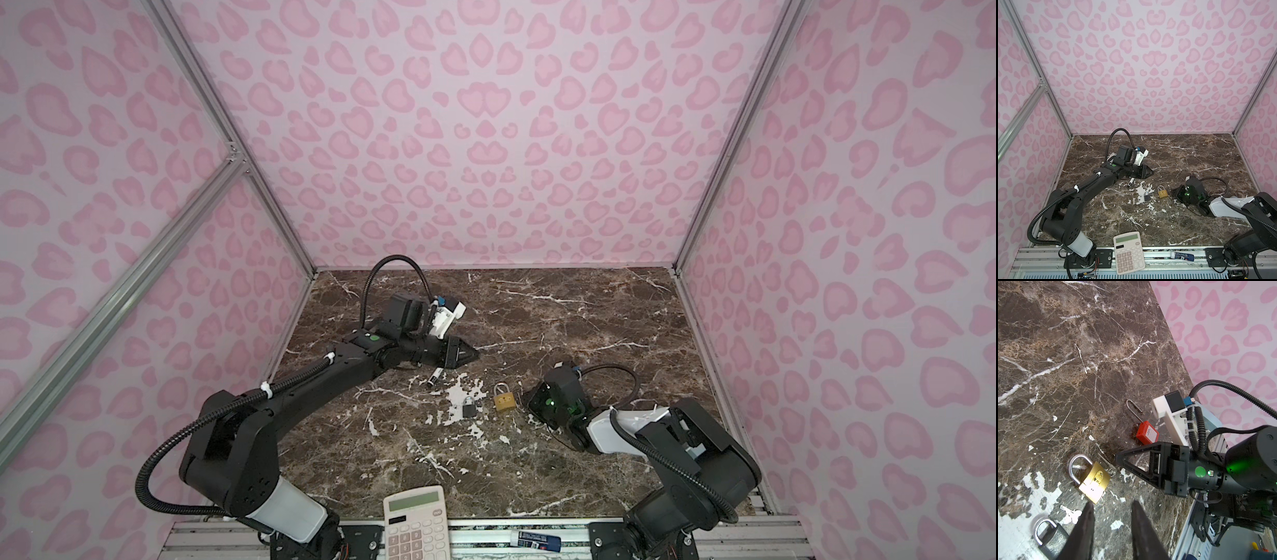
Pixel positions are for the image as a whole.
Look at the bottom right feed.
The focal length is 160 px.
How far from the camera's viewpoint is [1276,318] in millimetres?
514

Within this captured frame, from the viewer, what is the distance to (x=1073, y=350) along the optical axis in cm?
26.8

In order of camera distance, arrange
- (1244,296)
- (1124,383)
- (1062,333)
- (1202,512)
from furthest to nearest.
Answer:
(1244,296) > (1202,512) > (1124,383) > (1062,333)

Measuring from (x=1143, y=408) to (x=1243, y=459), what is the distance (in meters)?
0.22

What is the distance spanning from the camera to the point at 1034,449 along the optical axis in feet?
0.63

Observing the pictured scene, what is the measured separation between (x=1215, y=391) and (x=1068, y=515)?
25.65 inches

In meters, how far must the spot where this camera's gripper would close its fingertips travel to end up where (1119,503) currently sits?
0.21

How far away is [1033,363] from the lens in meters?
0.21

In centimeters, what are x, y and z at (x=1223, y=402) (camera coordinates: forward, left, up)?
(67.5, -32.8, 6.5)

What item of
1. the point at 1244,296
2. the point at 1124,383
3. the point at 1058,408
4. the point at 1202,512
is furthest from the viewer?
the point at 1244,296

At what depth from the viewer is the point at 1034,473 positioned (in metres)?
0.19

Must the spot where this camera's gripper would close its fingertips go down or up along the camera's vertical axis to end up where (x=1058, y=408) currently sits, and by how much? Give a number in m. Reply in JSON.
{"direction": "up", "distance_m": 0.069}

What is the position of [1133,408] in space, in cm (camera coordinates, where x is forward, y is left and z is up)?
(35.5, 1.2, 2.4)

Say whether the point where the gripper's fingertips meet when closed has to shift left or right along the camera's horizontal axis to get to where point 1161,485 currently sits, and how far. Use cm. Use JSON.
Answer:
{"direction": "right", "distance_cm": 5.1}

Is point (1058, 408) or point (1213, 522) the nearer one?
point (1058, 408)

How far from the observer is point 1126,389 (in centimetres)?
35.2

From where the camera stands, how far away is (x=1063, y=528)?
0.20 meters

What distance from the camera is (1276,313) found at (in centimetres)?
50.9

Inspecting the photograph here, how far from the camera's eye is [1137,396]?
14.69 inches

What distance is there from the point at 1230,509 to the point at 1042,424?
47.1 centimetres

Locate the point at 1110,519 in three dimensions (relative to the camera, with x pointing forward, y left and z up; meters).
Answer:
(0.259, 0.047, -0.156)

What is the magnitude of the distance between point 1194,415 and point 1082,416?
0.623ft

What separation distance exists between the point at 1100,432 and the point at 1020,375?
147 millimetres

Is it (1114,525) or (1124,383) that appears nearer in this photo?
(1114,525)

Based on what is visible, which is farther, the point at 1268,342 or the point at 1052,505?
the point at 1268,342

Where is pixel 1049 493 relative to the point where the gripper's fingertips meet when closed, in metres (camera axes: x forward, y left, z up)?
(0.105, 0.104, -0.042)

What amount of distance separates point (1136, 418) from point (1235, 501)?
1.033 ft
